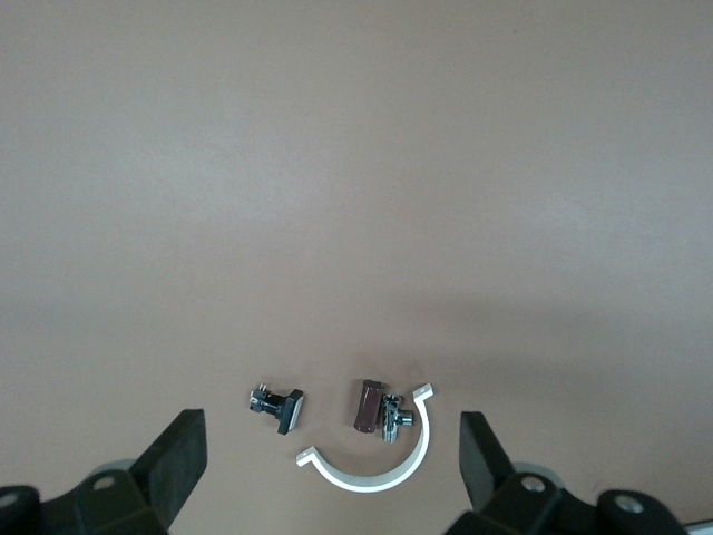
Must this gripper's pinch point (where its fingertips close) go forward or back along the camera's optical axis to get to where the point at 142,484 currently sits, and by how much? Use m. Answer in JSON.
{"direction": "back", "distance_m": 0.051}

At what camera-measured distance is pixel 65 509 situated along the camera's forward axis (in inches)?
4.06

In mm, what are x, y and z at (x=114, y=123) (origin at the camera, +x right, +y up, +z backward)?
(-308, 187, -536)

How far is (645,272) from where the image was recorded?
55.4cm

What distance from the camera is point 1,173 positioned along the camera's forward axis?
0.54 metres

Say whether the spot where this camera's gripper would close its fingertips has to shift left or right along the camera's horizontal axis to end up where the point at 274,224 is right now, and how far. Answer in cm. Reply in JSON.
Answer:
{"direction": "left", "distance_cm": 9.8}

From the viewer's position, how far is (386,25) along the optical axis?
526 mm

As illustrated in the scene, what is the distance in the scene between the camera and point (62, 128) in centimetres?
53.6

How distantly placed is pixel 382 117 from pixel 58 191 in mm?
421

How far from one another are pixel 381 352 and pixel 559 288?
0.804 feet

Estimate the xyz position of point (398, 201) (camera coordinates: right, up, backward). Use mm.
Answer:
(48, 90, -545)

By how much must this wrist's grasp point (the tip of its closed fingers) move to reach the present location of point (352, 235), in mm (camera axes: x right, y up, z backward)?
(1, 109, -385)

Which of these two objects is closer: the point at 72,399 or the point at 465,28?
the point at 465,28

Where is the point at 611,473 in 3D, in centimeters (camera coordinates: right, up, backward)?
(33.9, -27.1, -57.8)

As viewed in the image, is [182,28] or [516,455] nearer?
[182,28]

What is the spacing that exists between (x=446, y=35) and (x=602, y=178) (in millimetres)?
266

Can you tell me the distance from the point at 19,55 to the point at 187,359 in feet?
1.41

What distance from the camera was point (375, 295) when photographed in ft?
1.82

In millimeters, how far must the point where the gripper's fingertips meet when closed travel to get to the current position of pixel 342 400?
418

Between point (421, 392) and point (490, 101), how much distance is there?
375 mm

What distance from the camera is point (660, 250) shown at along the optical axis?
0.55 m

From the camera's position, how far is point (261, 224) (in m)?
0.55

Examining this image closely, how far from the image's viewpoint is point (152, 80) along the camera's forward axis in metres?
0.53

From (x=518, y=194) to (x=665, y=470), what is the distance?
0.42 m
